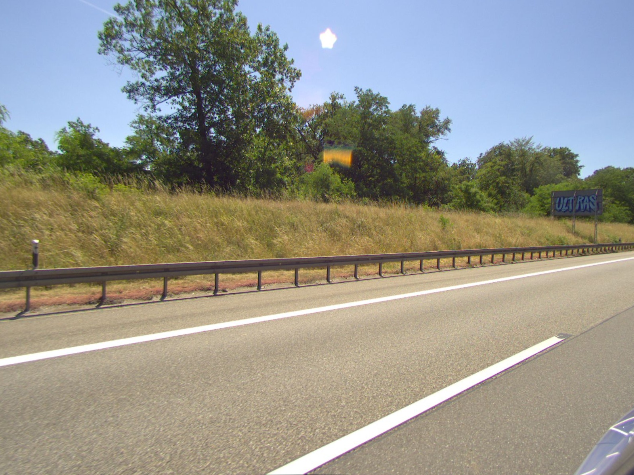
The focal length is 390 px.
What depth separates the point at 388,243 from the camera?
59.9ft

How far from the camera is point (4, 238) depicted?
9738 millimetres

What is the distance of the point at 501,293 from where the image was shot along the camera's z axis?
986 cm

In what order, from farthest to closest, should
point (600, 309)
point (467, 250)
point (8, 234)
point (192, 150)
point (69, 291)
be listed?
point (192, 150), point (467, 250), point (8, 234), point (69, 291), point (600, 309)

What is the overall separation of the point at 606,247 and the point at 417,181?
2642 centimetres

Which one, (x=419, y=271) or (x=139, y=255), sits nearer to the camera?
(x=139, y=255)

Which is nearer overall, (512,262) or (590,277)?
(590,277)

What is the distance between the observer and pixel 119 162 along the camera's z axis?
22012mm

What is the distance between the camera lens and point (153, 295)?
29.5ft

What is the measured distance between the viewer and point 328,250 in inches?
608

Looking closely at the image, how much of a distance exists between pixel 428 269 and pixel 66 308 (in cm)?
1288

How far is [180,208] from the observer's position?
14129 millimetres

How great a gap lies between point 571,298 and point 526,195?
242ft

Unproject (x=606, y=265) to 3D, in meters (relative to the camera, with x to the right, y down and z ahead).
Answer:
(13.54, 1.26, 18.78)

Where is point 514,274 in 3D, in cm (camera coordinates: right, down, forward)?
(718, 129, 1450)

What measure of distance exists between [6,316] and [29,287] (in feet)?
2.70

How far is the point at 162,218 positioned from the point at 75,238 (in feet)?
9.72

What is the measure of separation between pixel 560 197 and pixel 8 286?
46.6 metres

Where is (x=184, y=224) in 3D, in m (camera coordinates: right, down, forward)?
(-4.63, -0.45, 13.59)

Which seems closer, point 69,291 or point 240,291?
point 69,291

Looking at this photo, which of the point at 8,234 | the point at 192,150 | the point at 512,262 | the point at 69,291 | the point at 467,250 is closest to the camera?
the point at 69,291

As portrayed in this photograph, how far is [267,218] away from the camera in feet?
53.4

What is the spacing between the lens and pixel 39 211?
433 inches
